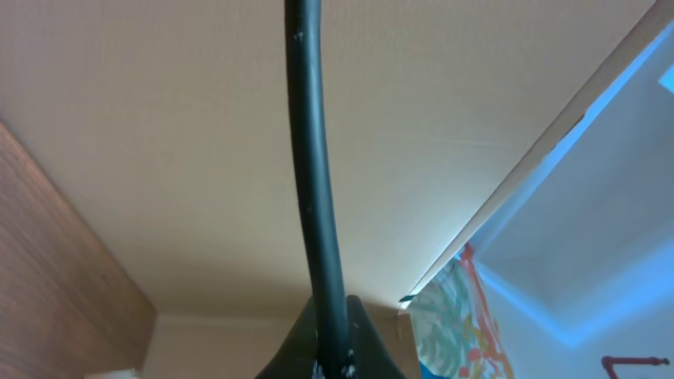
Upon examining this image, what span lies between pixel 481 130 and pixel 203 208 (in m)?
0.48

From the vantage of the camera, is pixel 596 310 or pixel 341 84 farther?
pixel 596 310

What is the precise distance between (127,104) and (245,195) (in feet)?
0.72

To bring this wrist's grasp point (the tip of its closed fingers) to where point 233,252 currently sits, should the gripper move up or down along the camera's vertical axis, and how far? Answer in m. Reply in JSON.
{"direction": "down", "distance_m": 0.098}

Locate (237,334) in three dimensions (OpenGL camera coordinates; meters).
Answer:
(-0.295, -0.424, -1.000)

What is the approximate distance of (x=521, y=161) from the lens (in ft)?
1.80

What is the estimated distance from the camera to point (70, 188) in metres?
0.55

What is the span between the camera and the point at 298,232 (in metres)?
0.68

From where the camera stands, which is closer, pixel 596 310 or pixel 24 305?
pixel 24 305

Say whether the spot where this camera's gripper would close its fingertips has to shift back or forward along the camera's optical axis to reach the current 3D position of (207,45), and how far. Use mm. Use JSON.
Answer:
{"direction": "forward", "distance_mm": 278}

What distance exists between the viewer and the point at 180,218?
628 mm

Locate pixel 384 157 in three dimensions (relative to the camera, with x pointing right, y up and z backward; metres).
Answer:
(0.072, 0.051, -0.525)

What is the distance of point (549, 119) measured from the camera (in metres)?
0.48

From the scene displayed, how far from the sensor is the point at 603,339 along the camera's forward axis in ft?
7.93

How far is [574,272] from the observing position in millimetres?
2670

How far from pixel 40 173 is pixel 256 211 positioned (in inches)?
12.80

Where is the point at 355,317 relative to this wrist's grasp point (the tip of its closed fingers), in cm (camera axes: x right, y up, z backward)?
(0.5, 0.5, 1.9)

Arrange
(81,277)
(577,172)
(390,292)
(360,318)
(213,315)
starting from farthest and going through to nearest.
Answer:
(577,172) > (213,315) > (390,292) > (81,277) > (360,318)

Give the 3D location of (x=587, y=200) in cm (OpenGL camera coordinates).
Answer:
(183.9, -7.5, -249.2)

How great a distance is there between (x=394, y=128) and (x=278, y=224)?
0.981ft

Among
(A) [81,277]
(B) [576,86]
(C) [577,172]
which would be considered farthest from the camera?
(C) [577,172]

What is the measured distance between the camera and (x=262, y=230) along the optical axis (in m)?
0.66

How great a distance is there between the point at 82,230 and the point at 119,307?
0.25 m

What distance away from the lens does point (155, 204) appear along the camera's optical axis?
1.941 feet

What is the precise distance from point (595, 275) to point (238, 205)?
2.89 meters

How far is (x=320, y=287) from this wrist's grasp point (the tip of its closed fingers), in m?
0.03

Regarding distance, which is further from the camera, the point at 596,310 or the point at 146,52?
the point at 596,310
